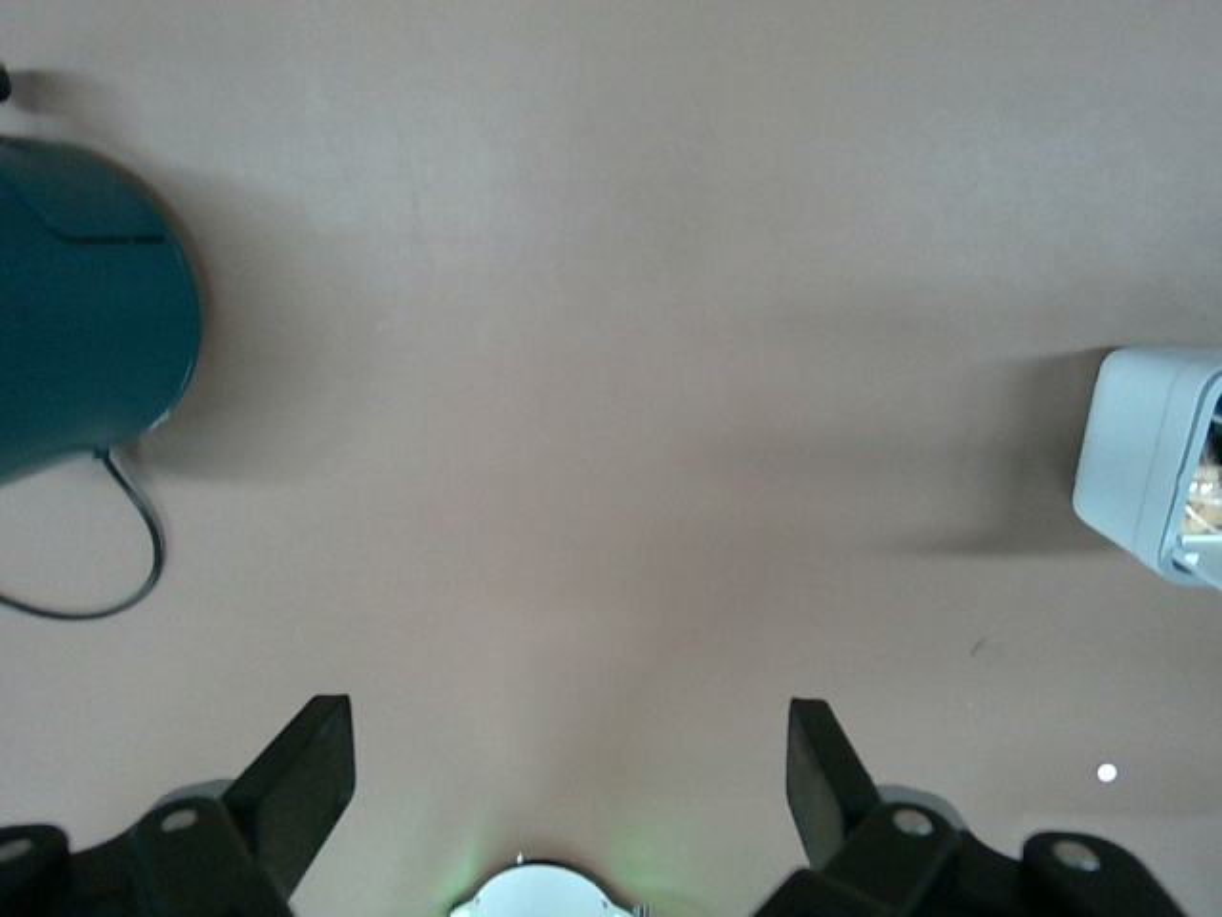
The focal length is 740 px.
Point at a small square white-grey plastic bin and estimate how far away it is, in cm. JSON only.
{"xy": [1156, 409], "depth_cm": 49.4}
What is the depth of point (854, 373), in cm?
57.7
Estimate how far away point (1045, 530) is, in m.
0.611
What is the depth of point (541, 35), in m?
0.514
